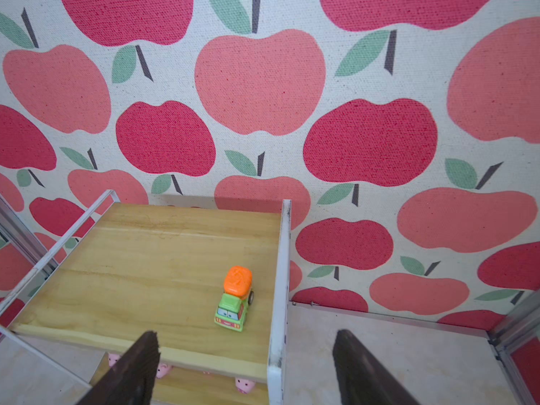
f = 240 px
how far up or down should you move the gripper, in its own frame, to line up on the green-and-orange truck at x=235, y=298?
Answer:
8.9 centimeters down
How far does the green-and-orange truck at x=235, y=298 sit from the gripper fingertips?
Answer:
approx. 13.8 centimeters
